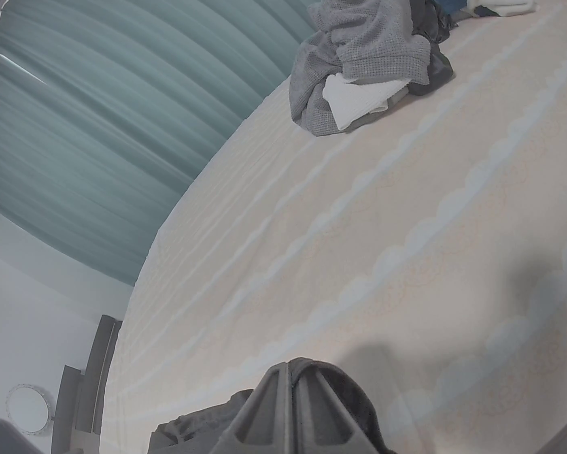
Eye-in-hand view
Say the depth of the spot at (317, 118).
27.6 centimetres
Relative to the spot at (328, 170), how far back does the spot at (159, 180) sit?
126.5 centimetres
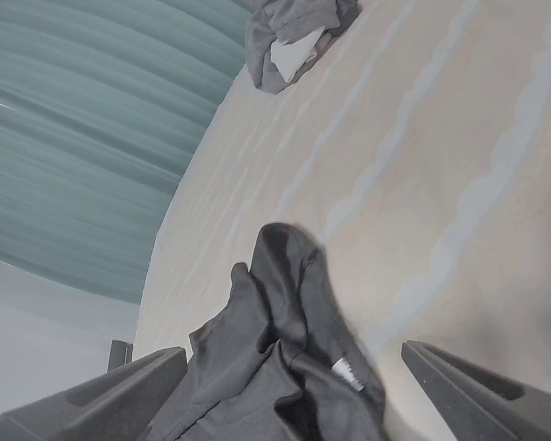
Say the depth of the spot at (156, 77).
125.6 centimetres
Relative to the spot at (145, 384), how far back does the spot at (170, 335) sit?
36.8 centimetres
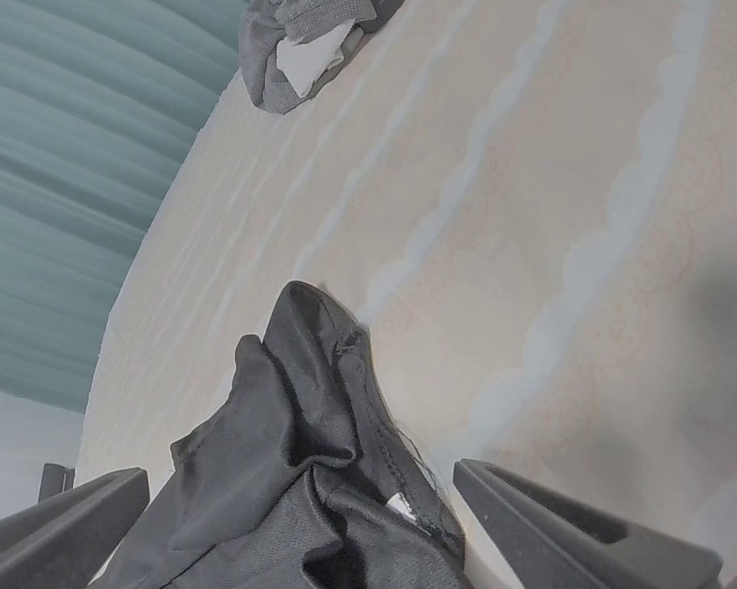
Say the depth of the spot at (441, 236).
15.2 centimetres
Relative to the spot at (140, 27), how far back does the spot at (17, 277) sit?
23.2 centimetres
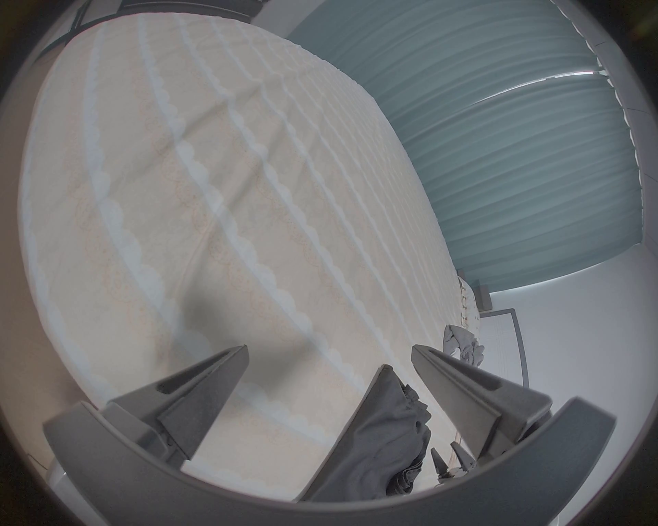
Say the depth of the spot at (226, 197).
13.6 centimetres
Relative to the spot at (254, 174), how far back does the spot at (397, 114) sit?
93.6 centimetres
